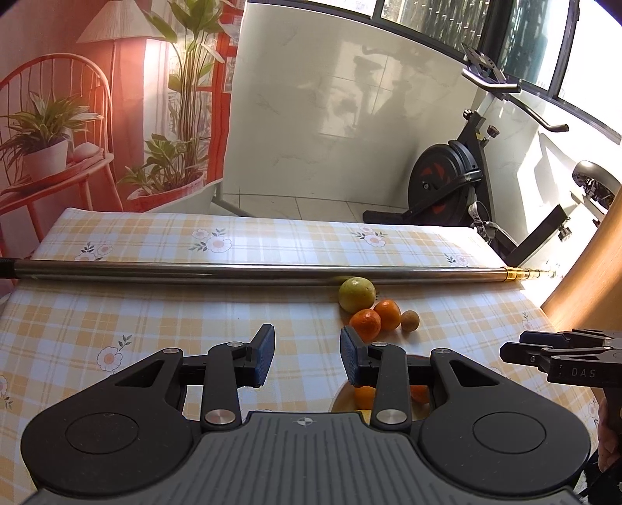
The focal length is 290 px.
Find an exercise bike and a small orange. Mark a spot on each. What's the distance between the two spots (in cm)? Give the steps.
Exercise bike: at (450, 192), depth ≈ 111.0 cm
Small orange: at (366, 321), depth ≈ 31.6 cm
Gap across the image ≈ 66.4 cm
Depth gap = 111.0 − 31.6 = 79.4 cm
Distance = √(gap across the image² + depth gap²) = √(66.4² + 79.4²) = 103.5 cm
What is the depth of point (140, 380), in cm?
7.3
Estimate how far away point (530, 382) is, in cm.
30.7
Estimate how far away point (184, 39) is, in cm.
63.1
